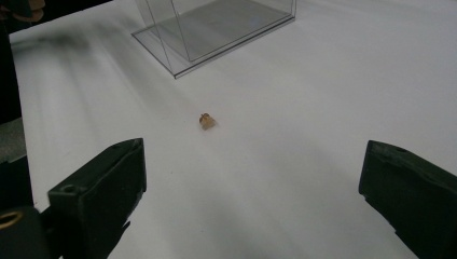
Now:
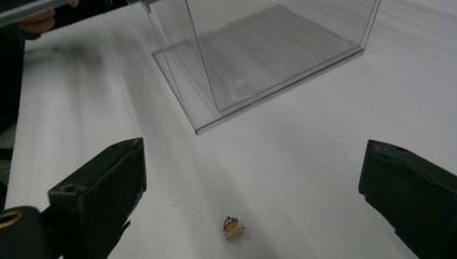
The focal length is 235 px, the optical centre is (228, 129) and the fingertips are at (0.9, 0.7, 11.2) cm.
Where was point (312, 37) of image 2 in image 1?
[256, 12]
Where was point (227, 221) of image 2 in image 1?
[201, 115]
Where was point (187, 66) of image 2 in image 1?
[163, 38]
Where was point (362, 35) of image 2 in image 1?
[291, 6]
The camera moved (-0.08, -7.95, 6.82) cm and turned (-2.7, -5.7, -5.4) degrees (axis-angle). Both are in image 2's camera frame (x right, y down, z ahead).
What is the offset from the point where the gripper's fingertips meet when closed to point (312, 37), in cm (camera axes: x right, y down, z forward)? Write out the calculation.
Same point in image 1: (256, 12)
Lens distortion: small
Corrected for the turn = (256, 12) rotated by (2.7, 5.7, 5.4) degrees = (293, 0)
Shift in y = 0 − 37 = -37 px
Pixels from centre = 0 − 129 = -129 px
Depth = (focal length × move down − pixels from centre × move ahead) / shift = (235 × (-7.95) − (-129) × 6.82) / (-37) = (-1868.25 − (-879.78)) / (-37) = -988.47 / (-37) = 26.7 cm
Right of the camera = (x − centre x) × depth / focal length = (312 − 228) × 26.7 / 235 = 9.5 cm
Down from the camera = (y − centre y) × depth / focal length = (37 − 129) × 26.7 / 235 = -10.5 cm
From the fingertips = (right, down, depth) − fingertips = (9.5, -10.5, 26.7) − (0.9, 0.7, 11.2) = (8.6, -11.2, 15.5) cm
Between the fingers? no
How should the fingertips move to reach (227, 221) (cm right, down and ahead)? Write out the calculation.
Same point in image 1: (201, 115)
Lens distortion: small
Corrected for the turn = (201, 115) rotated by (2.7, 5.7, 5.4) degrees = (226, 103)
Shift in y = 103 − 221 = -118 px
Pixels from centre = 103 − 129 = -26 px
Depth = (focal length × move down − pixels from centre × move ahead) / shift = (235 × (-7.95) − (-26) × 6.82) / (-118) = (-1868.25 − (-177.32)) / (-118) = -1690.93 / (-118) = 14.3 cm
Right of the camera = (x − centre x) × depth / focal length = (227 − 228) × 14.3 / 235 = -0.1 cm
Down from the camera = (y − centre y) × depth / focal length = (221 − 129) × 14.3 / 235 = 5.6 cm
From the fingertips = (right, down, depth) − fingertips = (-0.1, 5.6, 14.3) − (0.9, 0.7, 11.2) = (-1.0, 4.9, 3.1) cm
Between the fingers? no
